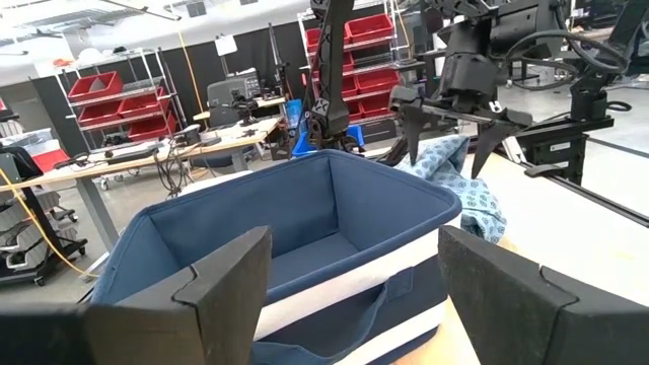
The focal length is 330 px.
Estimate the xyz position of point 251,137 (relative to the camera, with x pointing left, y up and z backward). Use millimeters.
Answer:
(466, 297, -2033)

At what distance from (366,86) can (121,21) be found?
3.517 metres

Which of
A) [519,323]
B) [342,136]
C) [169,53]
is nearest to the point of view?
[519,323]

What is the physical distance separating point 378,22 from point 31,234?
3.745 m

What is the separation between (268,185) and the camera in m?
0.472

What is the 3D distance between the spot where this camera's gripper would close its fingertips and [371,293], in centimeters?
15.2

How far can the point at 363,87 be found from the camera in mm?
3903

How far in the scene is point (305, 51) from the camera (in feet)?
14.763

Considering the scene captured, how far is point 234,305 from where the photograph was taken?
0.076 m

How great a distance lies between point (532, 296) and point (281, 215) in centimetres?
43.3

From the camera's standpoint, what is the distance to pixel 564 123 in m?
0.786

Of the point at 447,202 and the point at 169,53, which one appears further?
the point at 169,53

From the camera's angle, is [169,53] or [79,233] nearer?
[79,233]

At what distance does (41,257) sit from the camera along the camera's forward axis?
239.7 centimetres

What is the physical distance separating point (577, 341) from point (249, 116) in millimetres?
2708

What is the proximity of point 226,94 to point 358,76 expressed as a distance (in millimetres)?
1710

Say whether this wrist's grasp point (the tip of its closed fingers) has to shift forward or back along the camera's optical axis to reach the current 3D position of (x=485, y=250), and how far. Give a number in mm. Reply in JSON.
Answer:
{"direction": "back", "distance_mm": 26}

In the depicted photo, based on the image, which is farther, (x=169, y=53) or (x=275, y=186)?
(x=169, y=53)

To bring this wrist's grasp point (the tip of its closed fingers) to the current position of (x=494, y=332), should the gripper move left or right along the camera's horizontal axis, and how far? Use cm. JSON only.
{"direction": "right", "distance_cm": 2.9}

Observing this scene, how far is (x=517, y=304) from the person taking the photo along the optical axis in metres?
0.068

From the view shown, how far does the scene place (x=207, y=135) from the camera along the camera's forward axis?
2.309 metres

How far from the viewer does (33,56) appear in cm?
431.7

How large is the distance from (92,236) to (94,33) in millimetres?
3171

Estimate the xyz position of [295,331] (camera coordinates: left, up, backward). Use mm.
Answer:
(22, -102, -230)

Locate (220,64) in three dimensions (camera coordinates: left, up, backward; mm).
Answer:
(1485, 1685, -4553)

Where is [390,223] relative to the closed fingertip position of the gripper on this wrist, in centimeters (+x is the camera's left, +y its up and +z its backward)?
(-6.2, -2.4, -26.1)

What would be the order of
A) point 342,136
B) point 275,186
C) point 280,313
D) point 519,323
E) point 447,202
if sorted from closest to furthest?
point 519,323 → point 280,313 → point 447,202 → point 275,186 → point 342,136
